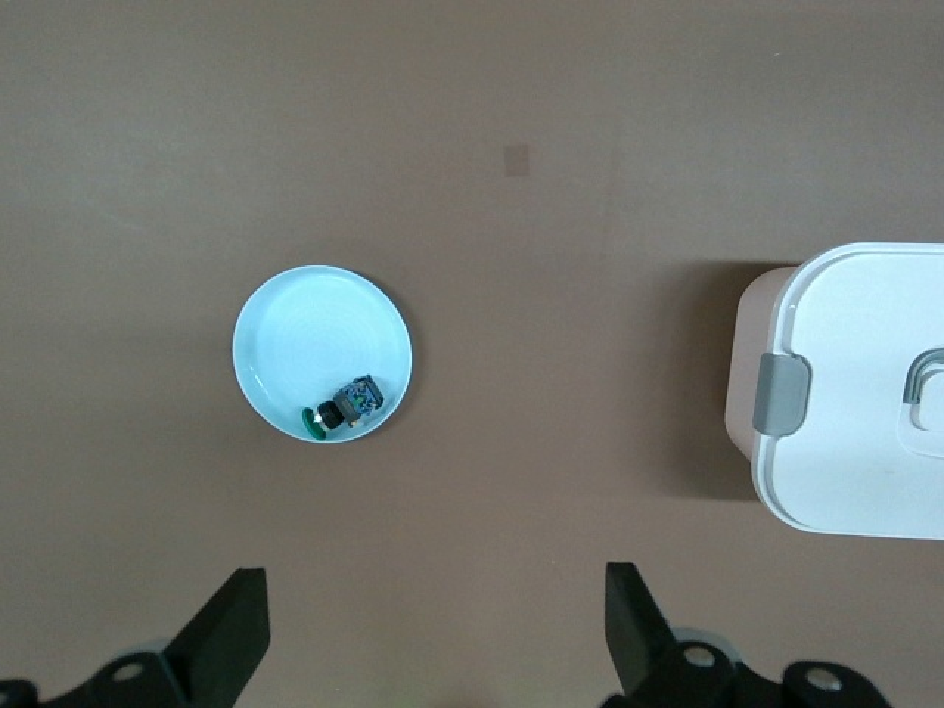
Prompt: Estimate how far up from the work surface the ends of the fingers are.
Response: 0.441 metres

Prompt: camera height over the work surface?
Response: 0.590 metres

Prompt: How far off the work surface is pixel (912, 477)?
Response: 0.150 metres

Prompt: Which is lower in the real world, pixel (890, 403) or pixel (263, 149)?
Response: pixel (263, 149)

